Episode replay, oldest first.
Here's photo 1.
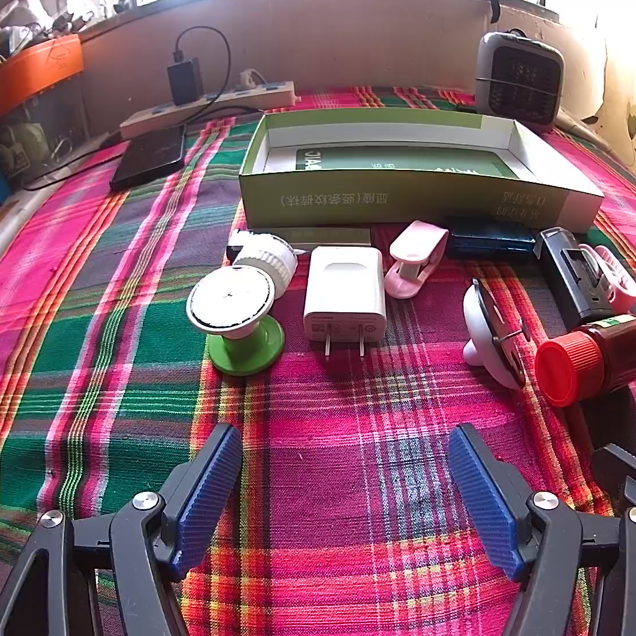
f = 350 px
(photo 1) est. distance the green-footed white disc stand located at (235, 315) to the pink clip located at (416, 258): 79 mm
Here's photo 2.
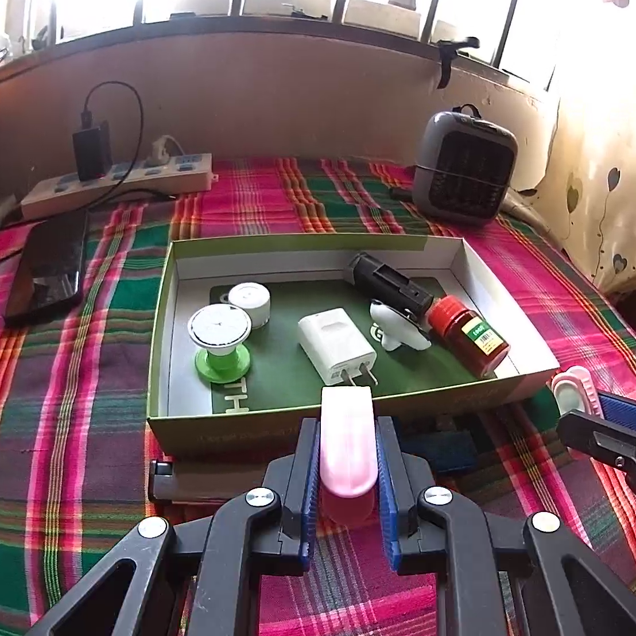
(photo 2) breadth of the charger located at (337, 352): 34 mm
